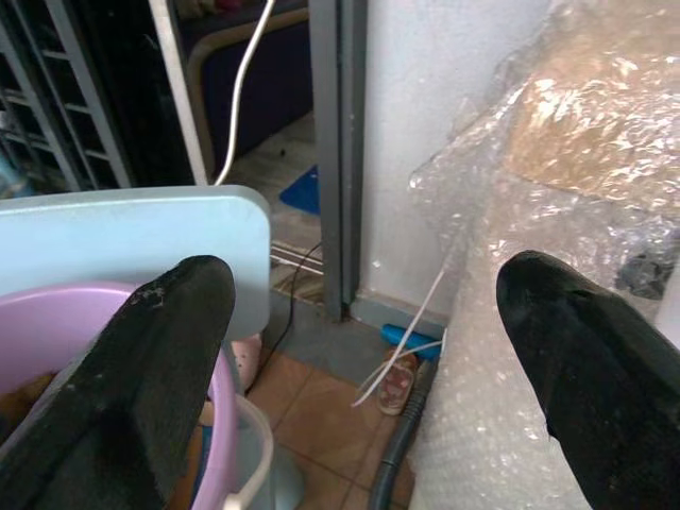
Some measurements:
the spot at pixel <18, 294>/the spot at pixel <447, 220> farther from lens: the spot at pixel <18, 294>
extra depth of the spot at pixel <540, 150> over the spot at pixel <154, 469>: 11.3 centimetres
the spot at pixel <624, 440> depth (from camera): 6.2 centimetres
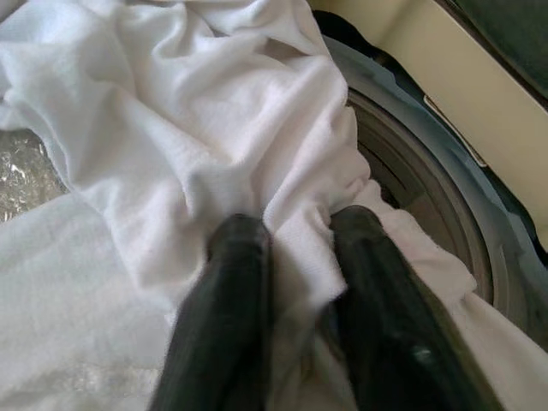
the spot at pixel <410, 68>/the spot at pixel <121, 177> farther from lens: the spot at pixel <410, 68>
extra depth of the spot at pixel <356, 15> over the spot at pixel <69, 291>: 29.6 centimetres
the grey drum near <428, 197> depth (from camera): 40.0 centimetres
